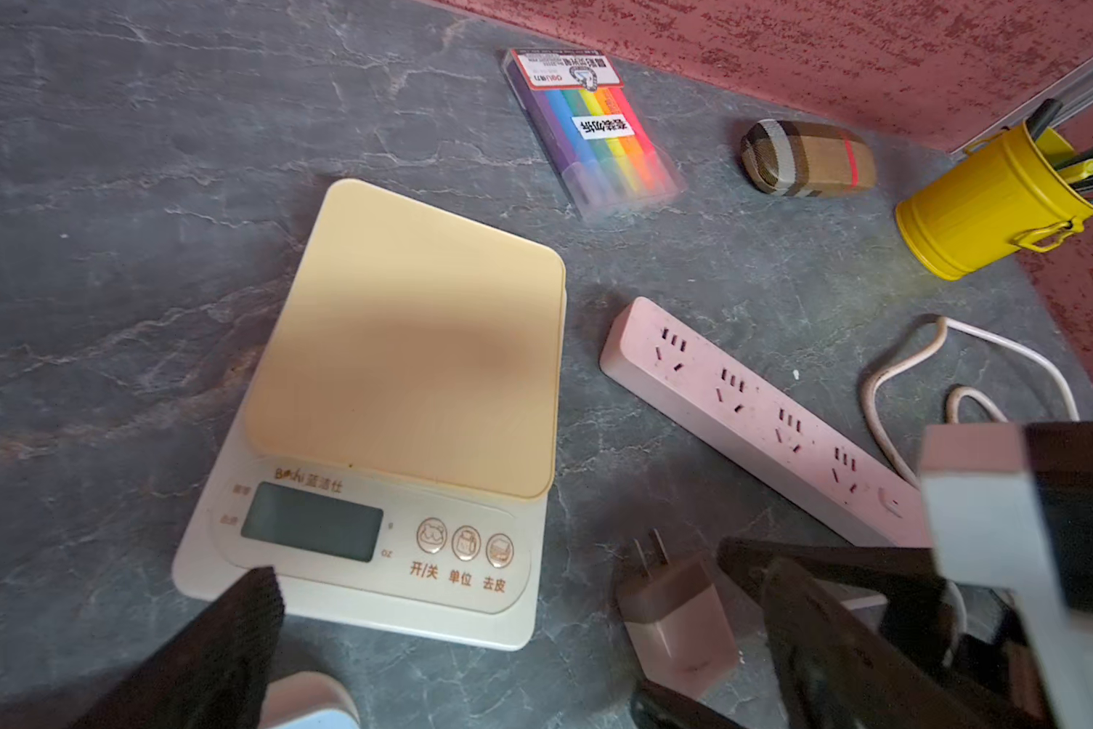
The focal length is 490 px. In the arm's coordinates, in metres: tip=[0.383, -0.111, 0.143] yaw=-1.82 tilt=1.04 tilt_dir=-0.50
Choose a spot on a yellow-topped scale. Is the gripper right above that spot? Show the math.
Yellow-topped scale: at (401, 347)
Where the gripper would land: (406, 601)
Gap right in the picture ≈ -0.016 m
Gap up in the picture ≈ 0.090 m
Picture right, in the arm's axes = (cos(yaw), sin(yaw)) = (cos(-1.82), sin(-1.82)) = (-0.247, -0.969)
Picture up, in the arm's axes = (-sin(yaw), cos(yaw)) = (0.969, -0.247)
Move = gap right × picture right + gap up × picture up = -0.016 × (-0.247, -0.969) + 0.090 × (0.969, -0.247) = (0.091, -0.007) m
New position = tip + move = (0.383, -0.111) + (0.091, -0.007) = (0.474, -0.118) m
Length of the move = √(0.091² + (-0.007)²) = 0.091 m
Lined up (within 0.02 m)? 0.091 ≥ 0.02, so no
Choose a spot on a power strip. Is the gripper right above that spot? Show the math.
Power strip: at (757, 422)
Where the gripper would land: (406, 601)
Gap right in the picture ≈ 0.188 m
Gap up in the picture ≈ 0.084 m
Picture right, in the arm's axes = (cos(yaw), sin(yaw)) = (cos(-1.82), sin(-1.82)) = (-0.247, -0.969)
Picture up, in the arm's axes = (-sin(yaw), cos(yaw)) = (0.969, -0.247)
Move = gap right × picture right + gap up × picture up = 0.188 × (-0.247, -0.969) + 0.084 × (0.969, -0.247) = (0.035, -0.203) m
New position = tip + move = (0.383, -0.111) + (0.035, -0.203) = (0.418, -0.314) m
Length of the move = √(0.035² + (-0.203)²) = 0.206 m
Lined up (within 0.02 m)? 0.206 ≥ 0.02, so no
